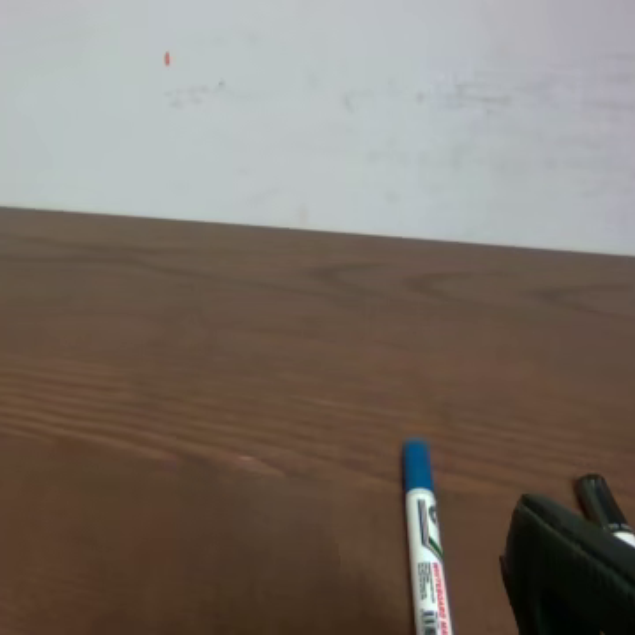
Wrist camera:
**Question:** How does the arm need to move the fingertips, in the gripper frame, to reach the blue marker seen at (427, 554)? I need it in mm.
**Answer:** Estimate: 88 mm to the right, 141 mm down and 118 mm forward.

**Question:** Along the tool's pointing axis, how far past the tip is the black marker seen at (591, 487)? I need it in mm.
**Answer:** I'd say 163 mm.

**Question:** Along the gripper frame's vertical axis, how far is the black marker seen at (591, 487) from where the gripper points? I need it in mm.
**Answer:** For the arm to point straight at the black marker seen at (591, 487), its up/down shift in gripper coordinates is 143 mm down.

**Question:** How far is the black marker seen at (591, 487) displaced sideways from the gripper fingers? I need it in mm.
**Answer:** Should be 190 mm to the right.

